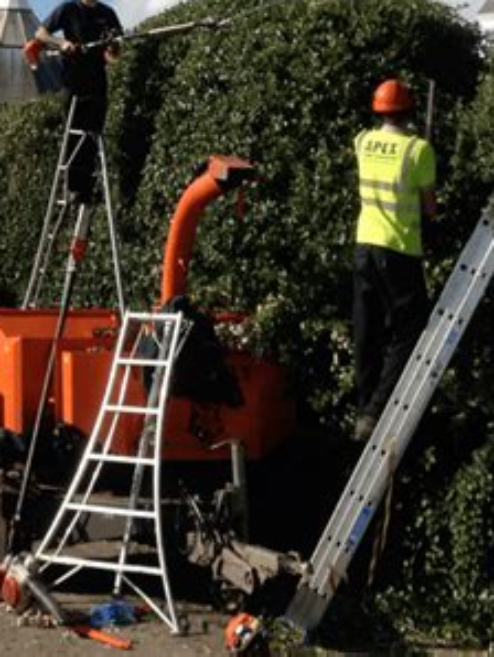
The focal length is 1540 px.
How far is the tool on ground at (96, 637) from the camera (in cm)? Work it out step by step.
Edge pixels: (68, 626), (132, 647)
True size: about 37.4 cm
Apparent size = sqrt((132 - 68)^2 + (647 - 626)^2) = 67 px
Distance from the camera = focal length * true size / apparent size = 1540 * 37.4 / 67 = 859.6 cm
